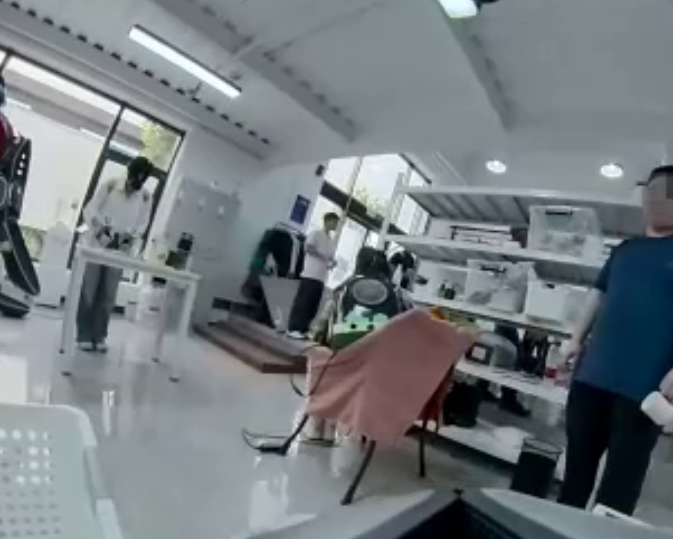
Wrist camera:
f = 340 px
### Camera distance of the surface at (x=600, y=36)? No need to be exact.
Approximately 152 centimeters

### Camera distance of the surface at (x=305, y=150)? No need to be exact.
Approximately 475 centimeters

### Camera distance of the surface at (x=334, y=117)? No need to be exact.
Approximately 383 centimeters

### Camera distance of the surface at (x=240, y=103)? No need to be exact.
Approximately 428 centimeters

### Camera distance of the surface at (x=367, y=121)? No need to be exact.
Approximately 381 centimeters

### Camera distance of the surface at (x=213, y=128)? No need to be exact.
Approximately 469 centimeters

